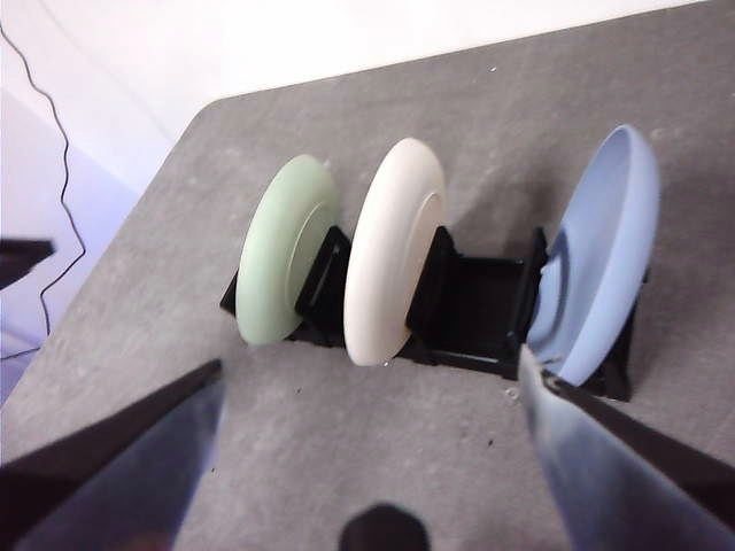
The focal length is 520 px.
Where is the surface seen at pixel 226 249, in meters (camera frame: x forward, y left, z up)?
(0.747, 0.216, 0.035)

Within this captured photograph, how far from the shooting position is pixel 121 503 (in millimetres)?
85

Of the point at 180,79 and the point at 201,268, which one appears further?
the point at 180,79

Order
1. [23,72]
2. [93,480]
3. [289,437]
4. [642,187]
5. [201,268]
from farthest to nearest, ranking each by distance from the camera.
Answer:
[23,72], [201,268], [289,437], [642,187], [93,480]

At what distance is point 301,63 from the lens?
0.871m

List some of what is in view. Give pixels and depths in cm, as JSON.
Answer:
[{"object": "green plate", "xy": [281, 269], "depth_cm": 46.1}, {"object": "rack", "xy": [478, 303], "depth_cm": 49.5}]

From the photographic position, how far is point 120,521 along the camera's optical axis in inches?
3.36

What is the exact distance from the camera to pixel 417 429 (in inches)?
18.18

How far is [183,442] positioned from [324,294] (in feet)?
1.447

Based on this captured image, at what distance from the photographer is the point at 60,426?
0.708 meters

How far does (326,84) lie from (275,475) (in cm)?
62.8

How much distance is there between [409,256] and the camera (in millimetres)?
403

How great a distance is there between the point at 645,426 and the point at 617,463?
0.040 ft

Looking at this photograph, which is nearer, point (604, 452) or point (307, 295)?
point (604, 452)

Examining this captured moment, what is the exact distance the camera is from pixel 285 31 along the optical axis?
81.9cm

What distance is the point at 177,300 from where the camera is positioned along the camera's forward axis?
737 millimetres

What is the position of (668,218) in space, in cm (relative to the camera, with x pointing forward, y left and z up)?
(45.6, -25.6, 4.8)

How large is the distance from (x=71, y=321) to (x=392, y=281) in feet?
2.236
